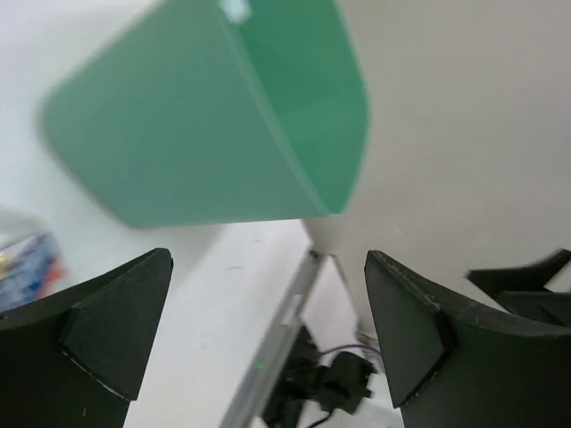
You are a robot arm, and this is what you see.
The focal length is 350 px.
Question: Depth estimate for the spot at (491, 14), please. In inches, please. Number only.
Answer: 18.4

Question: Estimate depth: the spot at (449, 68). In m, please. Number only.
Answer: 0.523

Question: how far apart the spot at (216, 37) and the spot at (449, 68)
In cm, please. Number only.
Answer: 44.8

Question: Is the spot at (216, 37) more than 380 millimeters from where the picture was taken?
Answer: no

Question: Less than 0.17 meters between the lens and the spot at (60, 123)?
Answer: no

